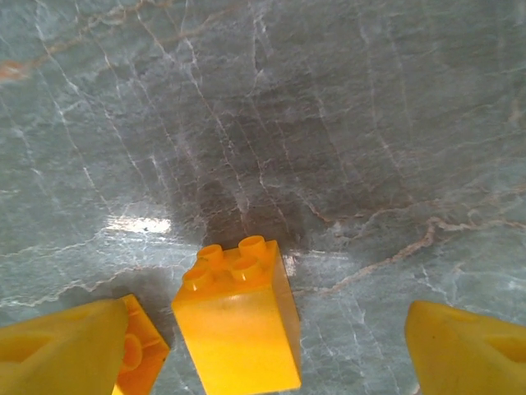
### In which direction and by how much should the end effector translate sideways to align with the orange-yellow brick seen at (x=233, y=304), in inches? Format: JSON Count right as positive.
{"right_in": -0.4}

